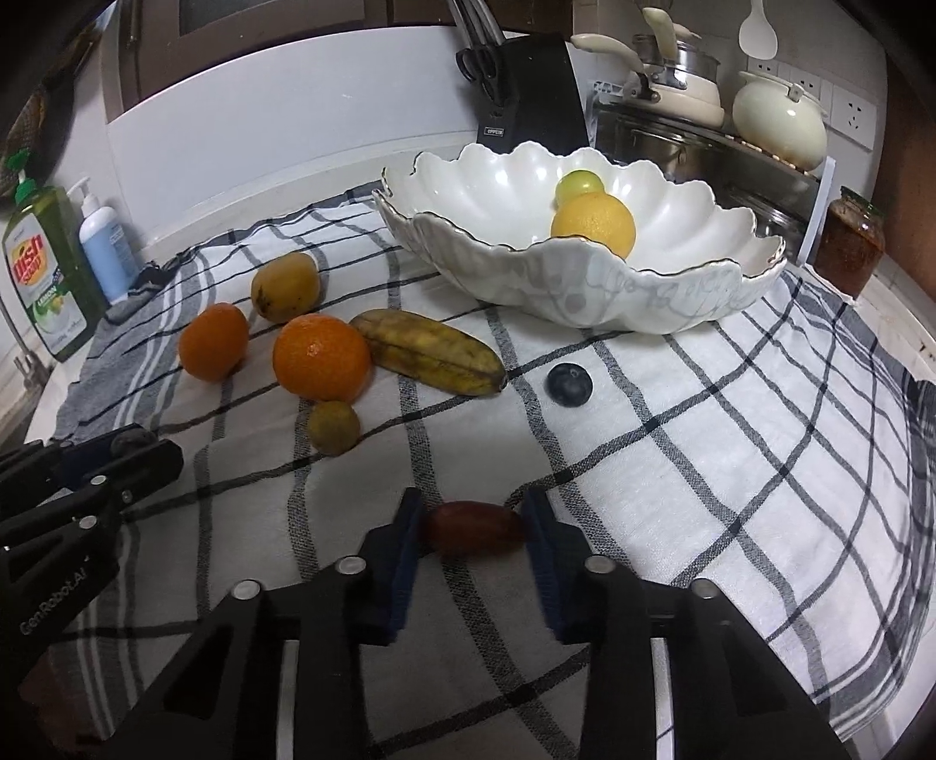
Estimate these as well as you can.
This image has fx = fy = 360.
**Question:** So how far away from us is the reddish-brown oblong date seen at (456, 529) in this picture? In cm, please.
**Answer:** 10.8 centimeters.

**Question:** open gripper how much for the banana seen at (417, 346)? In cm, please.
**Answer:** 2.8 centimeters.

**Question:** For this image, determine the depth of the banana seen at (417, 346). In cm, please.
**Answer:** 15.5 centimeters.

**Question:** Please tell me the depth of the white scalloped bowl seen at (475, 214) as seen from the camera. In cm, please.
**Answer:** 28.5 centimeters.

